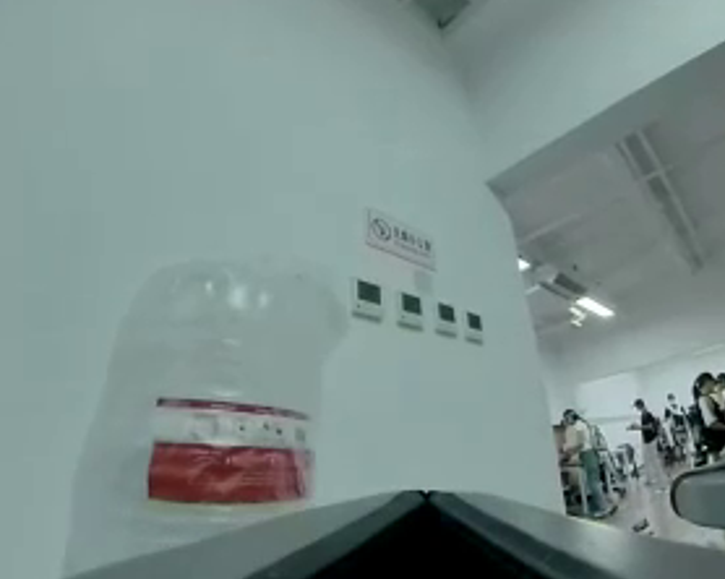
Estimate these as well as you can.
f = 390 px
> What depth would a depth sensor at the camera report for the spot at pixel (230, 241), in feet? Answer in a sentence.
The spot at pixel (230, 241) has a depth from the camera of 2.5 feet.
> Depth check: which is nearer the camera, the spot at pixel (462, 43) or the spot at pixel (700, 116)? Answer in a sentence.
Between the spot at pixel (462, 43) and the spot at pixel (700, 116), the lens is nearest to the spot at pixel (462, 43).
> So how far away from us is the spot at pixel (530, 225) in this picture, in feet? Answer in a sentence.
In camera coordinates, the spot at pixel (530, 225) has a depth of 12.5 feet.
> Work out whether the spot at pixel (468, 212) or the spot at pixel (256, 6) is the more distant one. Answer in a sentence.
Between the spot at pixel (468, 212) and the spot at pixel (256, 6), the object deeper in the scene is the spot at pixel (468, 212).
> the depth at the spot at pixel (395, 254), in feet? Answer in a sentence.
The distance from the camera to the spot at pixel (395, 254) is 3.5 feet.
> What's the length of the vector from the spot at pixel (395, 254) to the spot at pixel (462, 43), in feet? Answer in a sentence.
The spot at pixel (395, 254) and the spot at pixel (462, 43) are 5.5 feet apart.
> Give the 3D distance separating the spot at pixel (700, 116) and the spot at pixel (256, 6). Report lengths in feet. Answer in a sentence.
Between the spot at pixel (700, 116) and the spot at pixel (256, 6), the distance is 11.3 feet.
